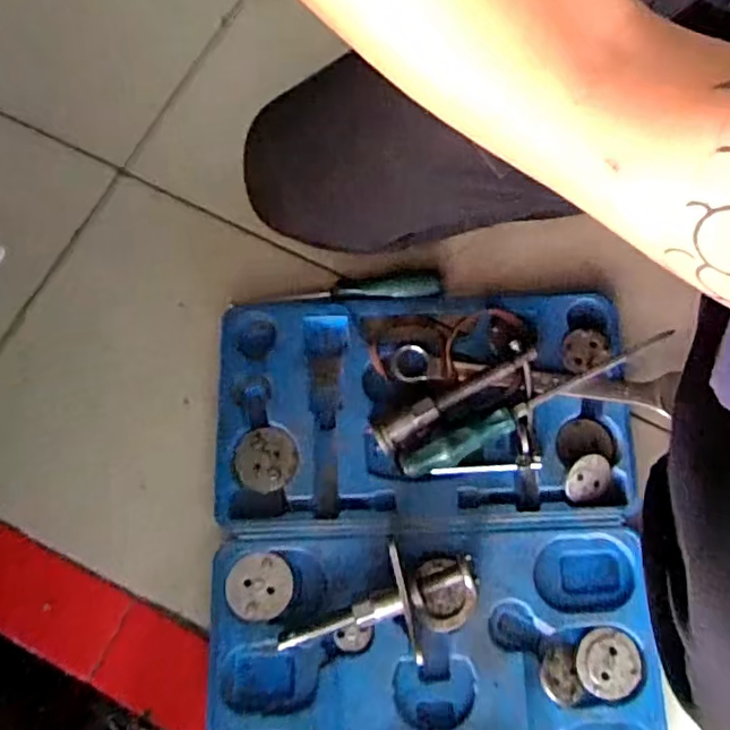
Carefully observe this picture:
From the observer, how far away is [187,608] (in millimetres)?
562

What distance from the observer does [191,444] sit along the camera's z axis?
0.607 meters

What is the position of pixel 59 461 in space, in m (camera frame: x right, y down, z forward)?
(-0.258, 0.082, 0.590)

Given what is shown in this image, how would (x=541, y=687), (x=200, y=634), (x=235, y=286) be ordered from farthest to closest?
1. (x=235, y=286)
2. (x=200, y=634)
3. (x=541, y=687)

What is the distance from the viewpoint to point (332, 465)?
1.838ft

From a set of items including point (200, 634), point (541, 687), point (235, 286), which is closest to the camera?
point (541, 687)

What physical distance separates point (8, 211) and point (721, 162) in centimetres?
64.6

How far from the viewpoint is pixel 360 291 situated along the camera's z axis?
59.8 centimetres

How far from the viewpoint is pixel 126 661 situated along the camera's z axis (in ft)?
1.810

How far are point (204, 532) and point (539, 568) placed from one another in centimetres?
28.3

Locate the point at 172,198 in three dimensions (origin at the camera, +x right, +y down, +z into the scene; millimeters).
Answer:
(-183, -159, 663)

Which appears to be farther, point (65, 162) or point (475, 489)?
point (65, 162)

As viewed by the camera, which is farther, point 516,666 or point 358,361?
point 358,361

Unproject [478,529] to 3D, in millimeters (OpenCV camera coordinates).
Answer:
(90, 130, 528)

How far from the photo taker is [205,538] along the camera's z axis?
58.5 cm

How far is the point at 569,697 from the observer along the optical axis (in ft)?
1.581

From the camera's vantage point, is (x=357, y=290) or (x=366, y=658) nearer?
(x=366, y=658)

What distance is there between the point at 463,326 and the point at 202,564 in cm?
29.9

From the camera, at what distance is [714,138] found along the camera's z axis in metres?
0.184

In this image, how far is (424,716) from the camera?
0.489 meters

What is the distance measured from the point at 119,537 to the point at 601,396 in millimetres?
416

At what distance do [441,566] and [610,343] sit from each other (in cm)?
23.1

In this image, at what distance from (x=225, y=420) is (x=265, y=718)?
0.761ft
